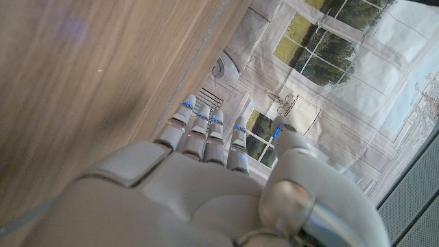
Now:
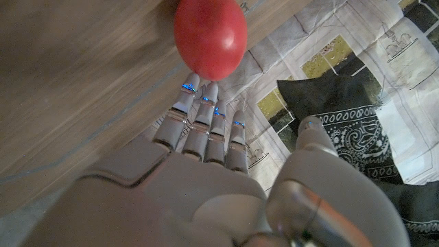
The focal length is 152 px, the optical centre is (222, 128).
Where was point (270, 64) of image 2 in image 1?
[273, 11]
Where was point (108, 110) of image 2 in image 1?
[172, 82]
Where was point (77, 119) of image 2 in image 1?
[159, 90]
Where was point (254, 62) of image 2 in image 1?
[257, 15]
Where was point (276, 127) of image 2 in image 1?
[298, 67]
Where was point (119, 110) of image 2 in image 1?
[177, 84]
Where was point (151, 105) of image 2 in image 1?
[191, 81]
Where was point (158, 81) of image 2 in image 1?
[199, 46]
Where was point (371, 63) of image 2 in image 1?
out of view
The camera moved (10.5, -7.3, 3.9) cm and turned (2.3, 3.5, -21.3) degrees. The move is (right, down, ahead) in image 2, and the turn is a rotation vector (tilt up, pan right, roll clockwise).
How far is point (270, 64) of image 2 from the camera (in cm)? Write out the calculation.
Match in image 1: (273, 11)
Lens distortion: small, but non-square pixels can throw off triangulation
Depth ≈ 53.3 cm
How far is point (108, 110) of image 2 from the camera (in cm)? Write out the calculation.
Match in image 1: (172, 82)
Lens distortion: small
With the camera's turn undone = (172, 82) rotated by (-2.3, -3.5, 21.3) degrees = (182, 71)
Shift in x = 182 - 108 = 74 px
Pixels from centre = 182 - 222 = -40 px
Depth = (focal length * move right - pixels from centre * move ahead) / shift = (152 * 10.5 - (-40) * 3.9) / 74 = (1596 - (-156)) / 74 = 1752 / 74 = 23.7 cm
